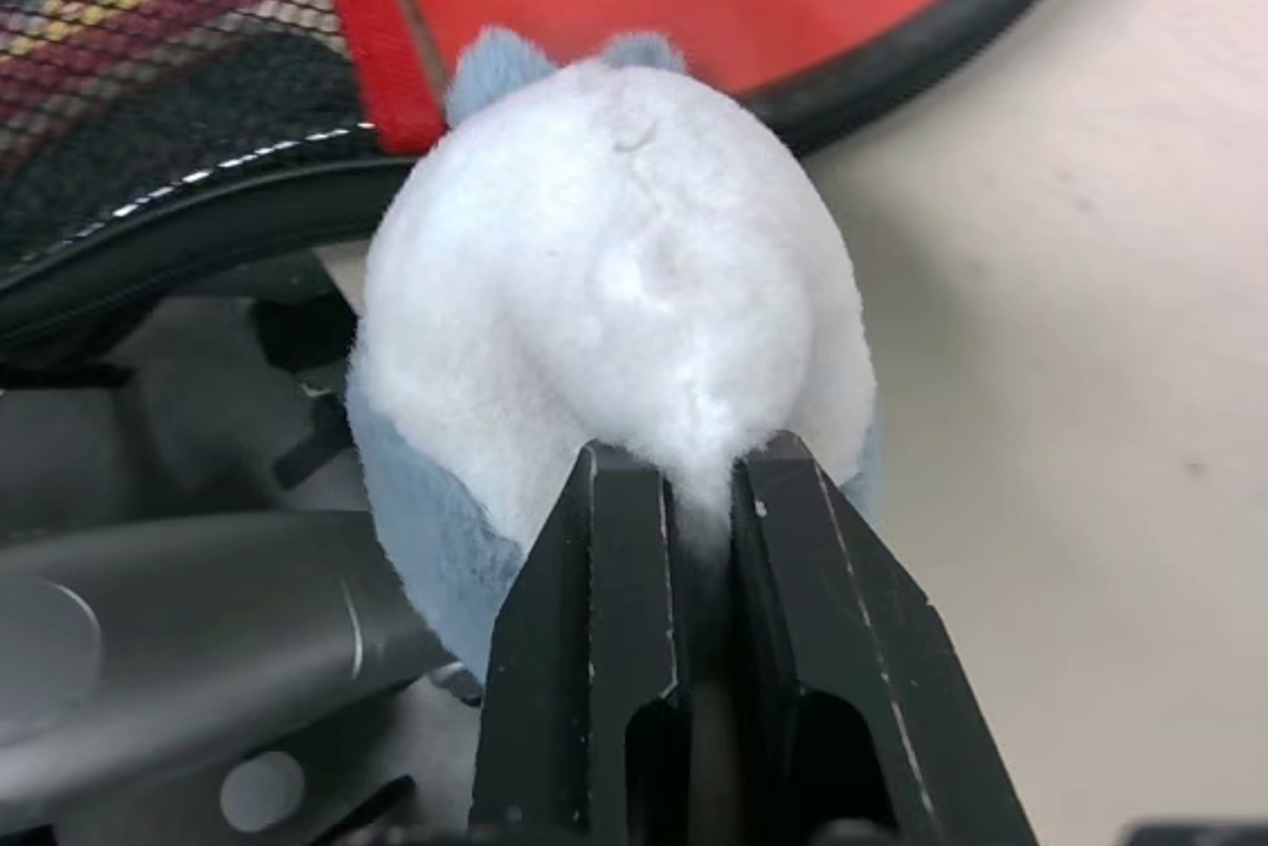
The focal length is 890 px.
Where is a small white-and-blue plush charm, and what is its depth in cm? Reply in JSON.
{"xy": [612, 264], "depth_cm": 8.9}
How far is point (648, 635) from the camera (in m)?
0.07
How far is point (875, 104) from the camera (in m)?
0.17
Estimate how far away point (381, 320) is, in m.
0.11
